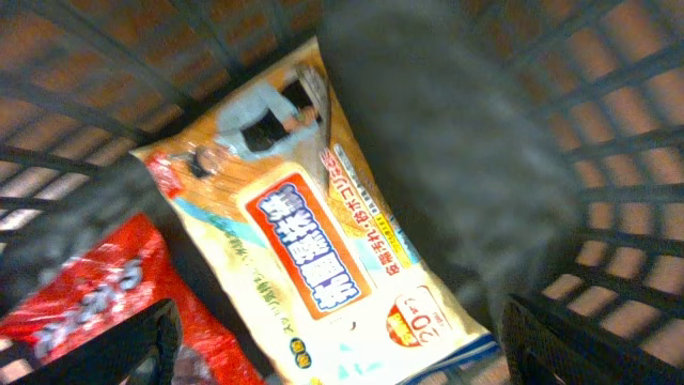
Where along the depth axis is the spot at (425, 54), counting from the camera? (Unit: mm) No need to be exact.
241 mm
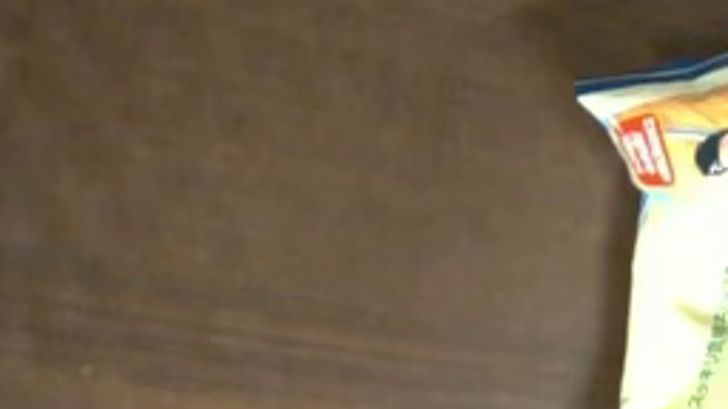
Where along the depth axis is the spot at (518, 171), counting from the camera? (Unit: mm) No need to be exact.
382 mm
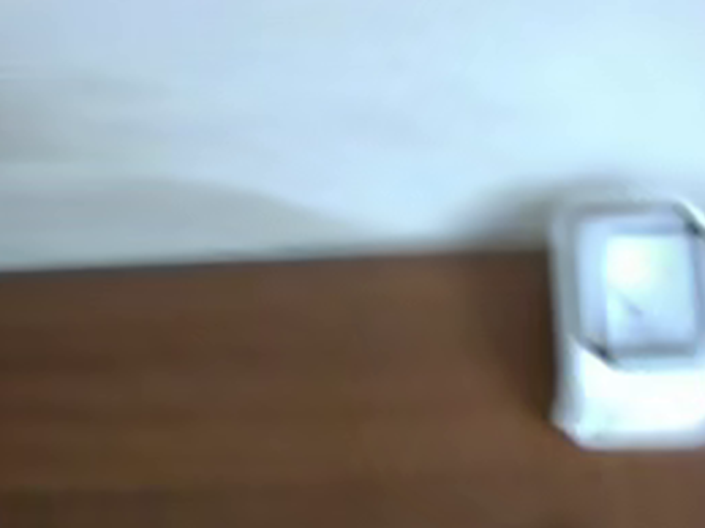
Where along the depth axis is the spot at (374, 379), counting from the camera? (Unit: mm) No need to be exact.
564 mm
